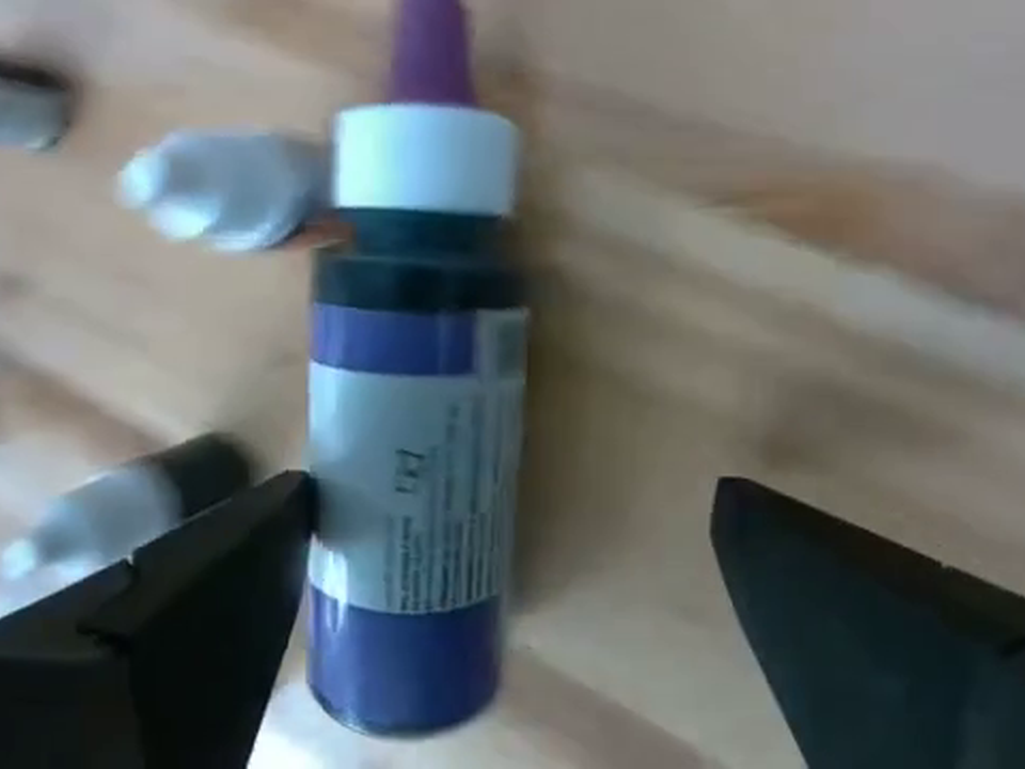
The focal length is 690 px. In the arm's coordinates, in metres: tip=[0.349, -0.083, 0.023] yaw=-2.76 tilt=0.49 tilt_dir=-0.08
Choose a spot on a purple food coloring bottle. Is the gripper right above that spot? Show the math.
Purple food coloring bottle: at (406, 430)
Spot straight below the gripper: (528, 510)
Error right in the image ≈ -0.012 m
Error up in the image ≈ 0.015 m
Image right, in the arm's axes = (cos(yaw), sin(yaw)) = (cos(-2.76), sin(-2.76)) = (-0.928, -0.372)
Image up, in the arm's axes = (-sin(yaw), cos(yaw)) = (0.372, -0.928)
Move = error right · image right + error up · image up = -0.012 · (-0.928, -0.372) + 0.015 · (0.372, -0.928) = (0.017, -0.009) m
Target = tip + move = (0.349, -0.083) + (0.017, -0.009) = (0.366, -0.092) m
Distance to move = √(0.017² + (-0.009)²) = 0.019 m
Lined up (within 0.02 m)? 0.019 < 0.02, so yes
